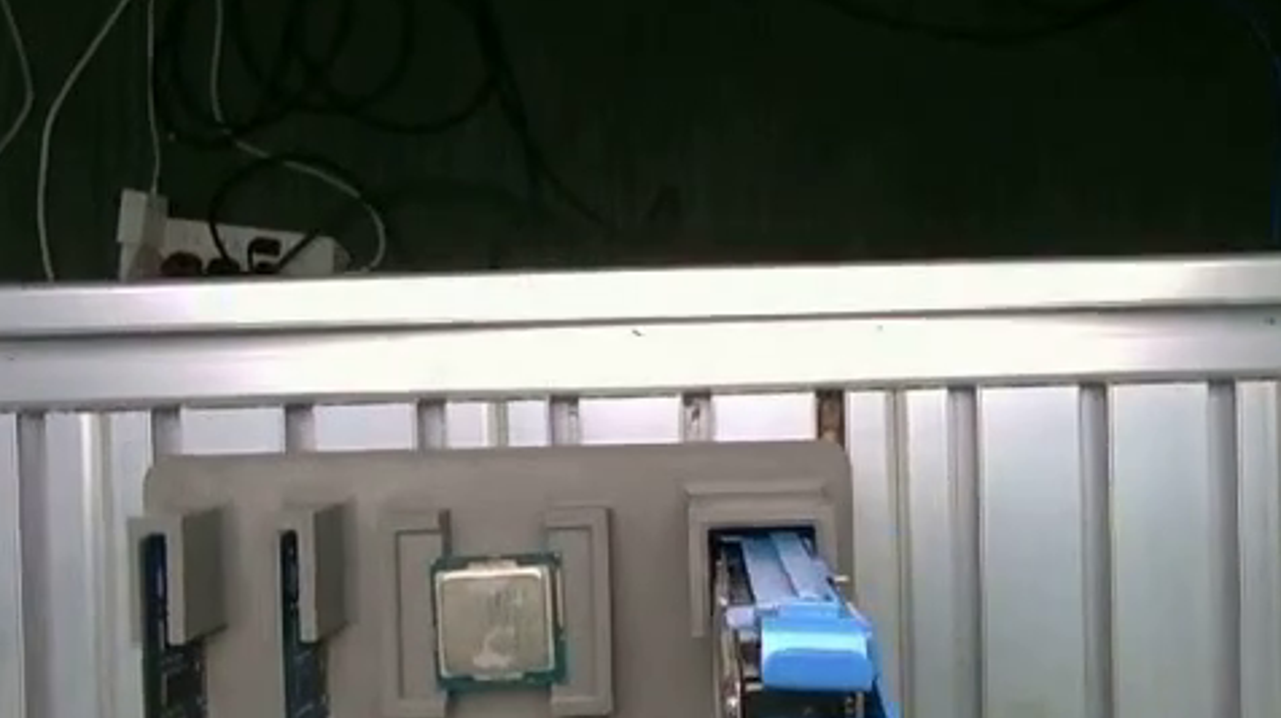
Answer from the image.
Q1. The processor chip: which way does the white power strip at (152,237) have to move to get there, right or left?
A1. right

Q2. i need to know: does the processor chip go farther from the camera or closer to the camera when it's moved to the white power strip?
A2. farther

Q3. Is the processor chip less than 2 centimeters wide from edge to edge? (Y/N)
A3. N

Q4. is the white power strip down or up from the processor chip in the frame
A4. up

